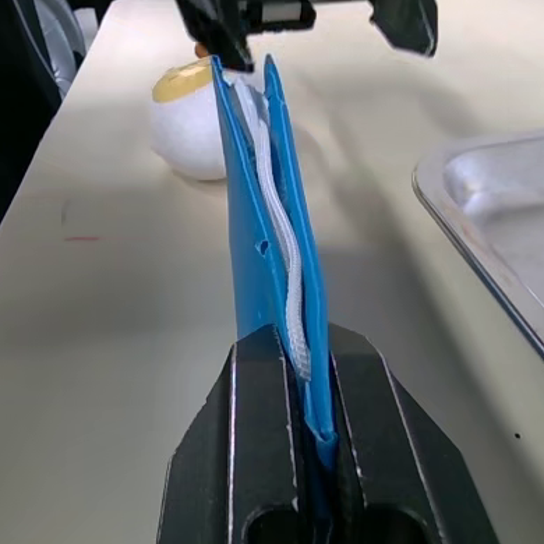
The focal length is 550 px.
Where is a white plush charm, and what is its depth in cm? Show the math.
Location: (186, 129)
Edge pixels: (176, 68), (191, 178)
Span in pixels = sqrt((191 - 176)**2 + (178 - 68)**2) = 111 px
Real span ~ 5.9 cm
Distance = focal length * real span / span in pixels = 550 * 5.9 / 111 = 29.2 cm
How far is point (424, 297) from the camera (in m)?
0.20
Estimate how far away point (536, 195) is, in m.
0.25
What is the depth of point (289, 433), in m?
0.07
